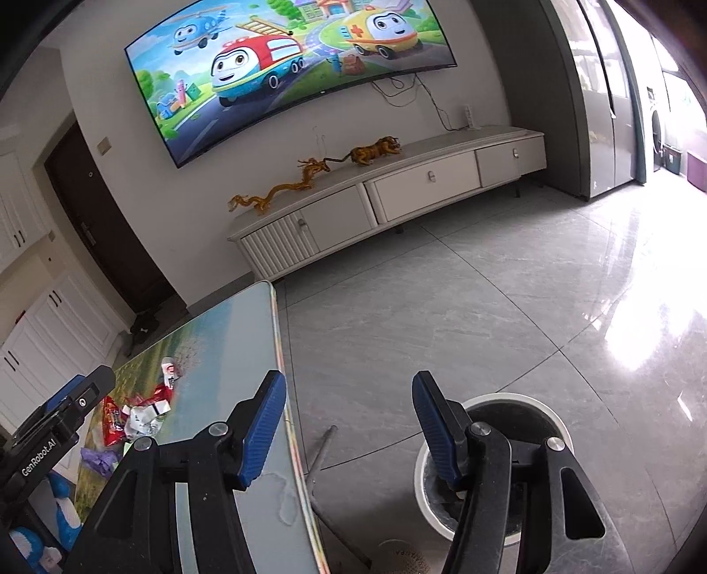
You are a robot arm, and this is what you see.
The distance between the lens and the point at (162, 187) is 1046 mm.
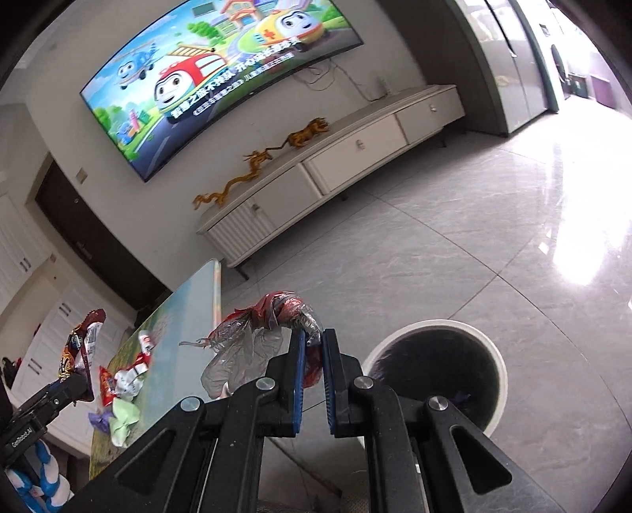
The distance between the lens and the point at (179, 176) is 1174 mm.
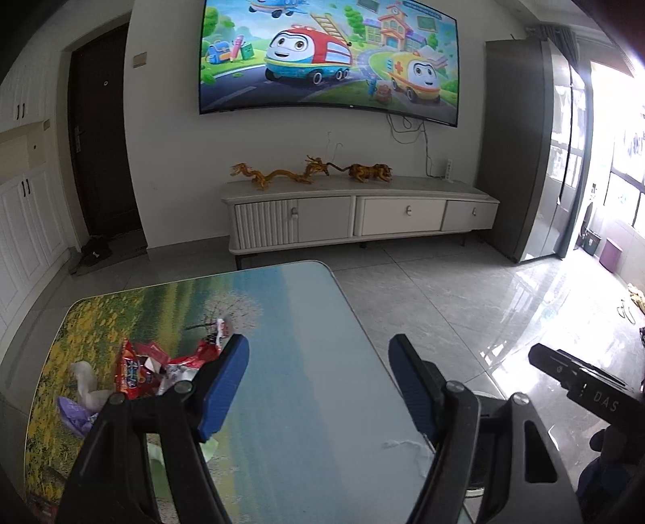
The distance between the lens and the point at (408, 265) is 1346 mm.
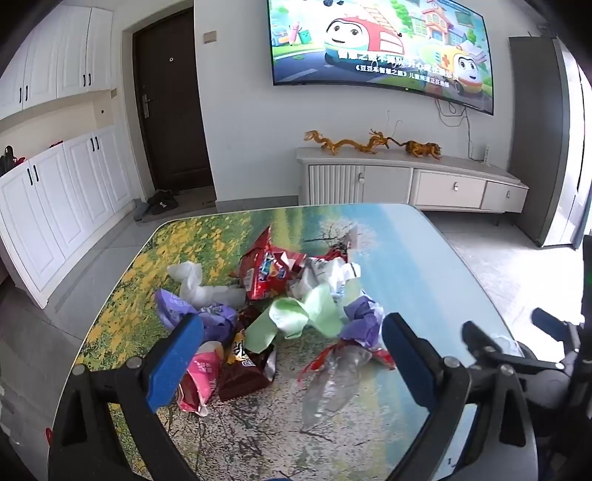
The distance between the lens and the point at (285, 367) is 191 mm.
